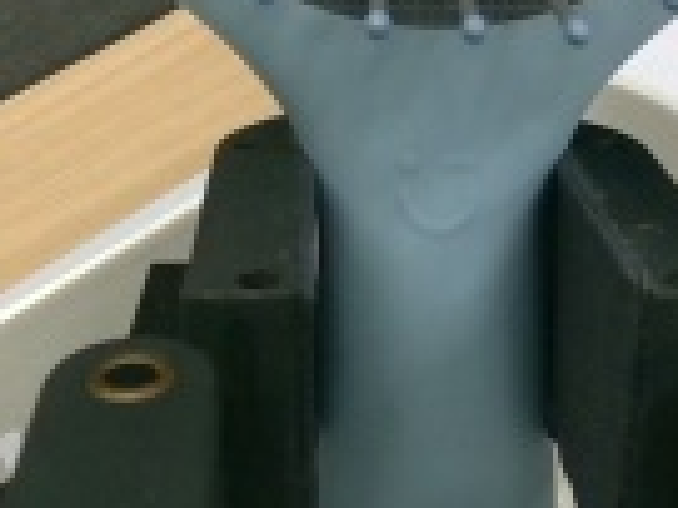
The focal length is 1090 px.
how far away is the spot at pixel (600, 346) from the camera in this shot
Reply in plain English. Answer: Estimated at 8.5 cm.
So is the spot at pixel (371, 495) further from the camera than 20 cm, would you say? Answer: No
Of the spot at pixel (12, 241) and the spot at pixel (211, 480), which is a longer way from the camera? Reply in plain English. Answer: The more distant is the spot at pixel (12, 241).
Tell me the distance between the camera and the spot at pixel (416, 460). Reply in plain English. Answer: 9.7 cm or so.
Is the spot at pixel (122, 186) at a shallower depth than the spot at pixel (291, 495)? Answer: No
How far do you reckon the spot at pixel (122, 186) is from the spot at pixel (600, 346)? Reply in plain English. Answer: Roughly 26.9 cm.
